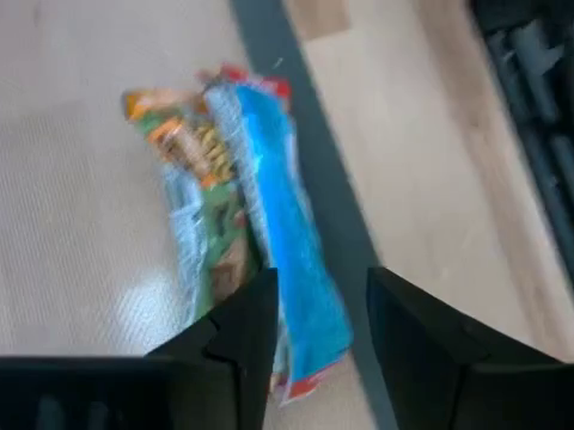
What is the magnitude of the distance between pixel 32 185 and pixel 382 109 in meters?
0.17

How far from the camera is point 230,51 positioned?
195 mm

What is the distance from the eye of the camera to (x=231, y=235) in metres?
0.15

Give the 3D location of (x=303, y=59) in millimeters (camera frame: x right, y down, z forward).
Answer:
(8, -78, 195)

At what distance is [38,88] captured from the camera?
19.3 cm

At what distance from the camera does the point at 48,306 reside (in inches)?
7.05

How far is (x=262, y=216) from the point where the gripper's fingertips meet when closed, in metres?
0.04

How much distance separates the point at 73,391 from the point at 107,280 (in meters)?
0.16

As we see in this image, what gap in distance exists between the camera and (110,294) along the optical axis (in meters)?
0.18

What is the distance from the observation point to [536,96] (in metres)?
0.18

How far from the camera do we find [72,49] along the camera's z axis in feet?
0.64

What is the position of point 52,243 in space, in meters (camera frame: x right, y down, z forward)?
(-0.112, 0.013, 0.184)

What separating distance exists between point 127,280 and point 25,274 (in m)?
0.05

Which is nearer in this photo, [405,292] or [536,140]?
[405,292]

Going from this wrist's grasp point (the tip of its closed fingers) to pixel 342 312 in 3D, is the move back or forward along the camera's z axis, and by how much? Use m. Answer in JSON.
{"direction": "forward", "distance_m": 0.038}

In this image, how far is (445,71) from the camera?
195 millimetres

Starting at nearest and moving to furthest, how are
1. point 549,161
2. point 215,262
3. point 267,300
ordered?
point 267,300
point 215,262
point 549,161

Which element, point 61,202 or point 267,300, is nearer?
point 267,300

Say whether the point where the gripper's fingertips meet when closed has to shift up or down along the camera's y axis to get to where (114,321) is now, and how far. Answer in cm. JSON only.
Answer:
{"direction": "down", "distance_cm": 3.0}

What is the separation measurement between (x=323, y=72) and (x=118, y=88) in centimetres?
10.2

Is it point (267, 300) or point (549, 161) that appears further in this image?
point (549, 161)

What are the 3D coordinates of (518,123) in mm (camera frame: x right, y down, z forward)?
(114, -45, 189)

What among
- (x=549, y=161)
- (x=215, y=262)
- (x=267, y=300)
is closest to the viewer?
(x=267, y=300)

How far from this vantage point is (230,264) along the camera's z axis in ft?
0.48

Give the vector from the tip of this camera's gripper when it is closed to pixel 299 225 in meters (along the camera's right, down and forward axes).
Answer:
(-0.006, -0.016, 0.036)

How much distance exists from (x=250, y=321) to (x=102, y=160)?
0.15 metres
